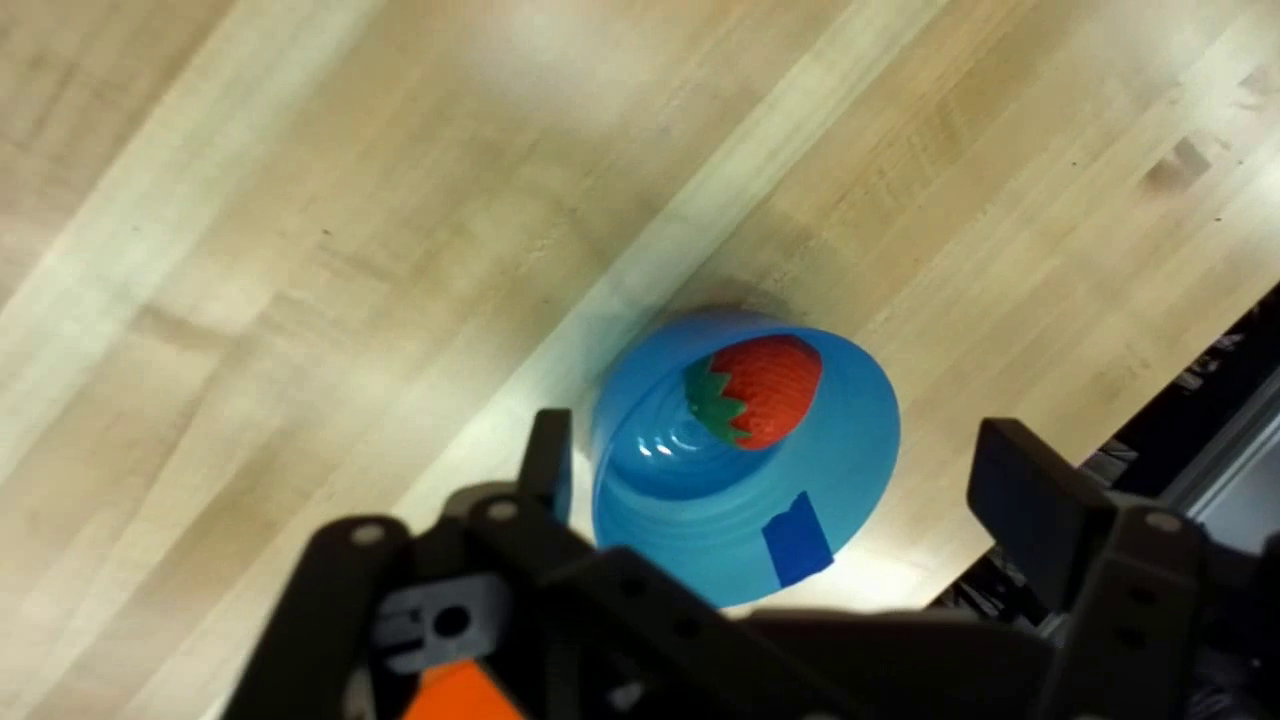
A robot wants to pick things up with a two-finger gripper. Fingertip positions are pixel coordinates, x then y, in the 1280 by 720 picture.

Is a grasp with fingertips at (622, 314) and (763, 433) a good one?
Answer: Yes

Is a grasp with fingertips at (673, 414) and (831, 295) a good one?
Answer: Yes

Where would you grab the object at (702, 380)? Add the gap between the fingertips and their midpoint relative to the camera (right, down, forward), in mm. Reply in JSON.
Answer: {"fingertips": [[712, 450], [866, 329]], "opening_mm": 77, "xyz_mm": [58, 12, 290]}

